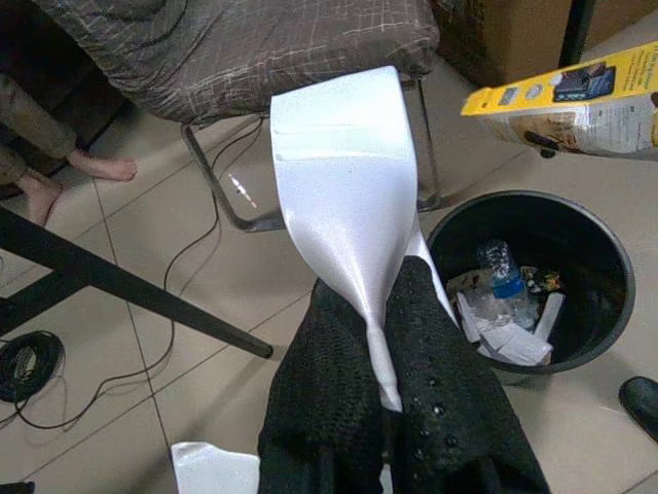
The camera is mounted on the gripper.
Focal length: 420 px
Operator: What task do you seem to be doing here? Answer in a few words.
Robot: Possibly throwing away trash
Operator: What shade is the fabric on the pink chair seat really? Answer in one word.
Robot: Gray
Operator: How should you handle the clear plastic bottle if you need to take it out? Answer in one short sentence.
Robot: Grip it gently around its body so it doesn't crumple, and lift it straight up.
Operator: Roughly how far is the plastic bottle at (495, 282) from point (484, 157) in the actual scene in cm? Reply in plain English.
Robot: A straight line from the plastic bottle at (495, 282) to point (484, 157) would be 35.4 cm long.
